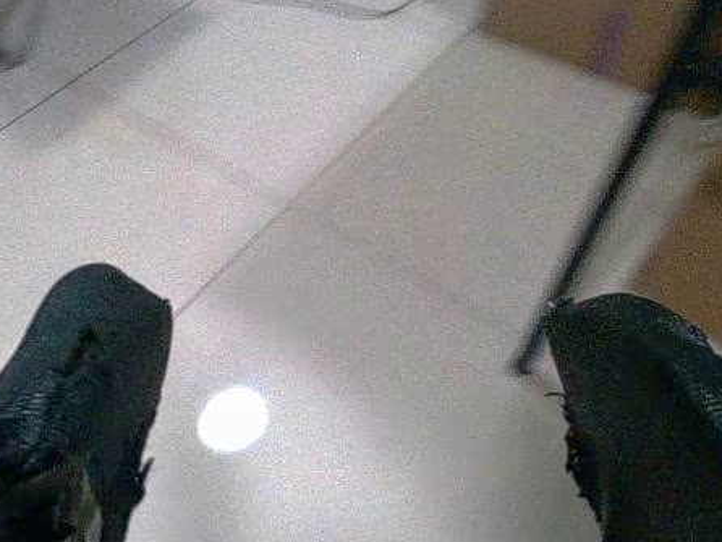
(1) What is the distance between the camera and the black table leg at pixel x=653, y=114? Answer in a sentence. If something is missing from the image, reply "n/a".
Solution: It's 0.606 meters away.
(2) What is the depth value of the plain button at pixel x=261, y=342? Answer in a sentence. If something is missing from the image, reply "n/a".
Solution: n/a
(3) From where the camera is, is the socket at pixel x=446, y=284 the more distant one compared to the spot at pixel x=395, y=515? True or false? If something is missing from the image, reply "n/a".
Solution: n/a
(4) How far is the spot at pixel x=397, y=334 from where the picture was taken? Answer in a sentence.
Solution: It's about 0.911 meters away.
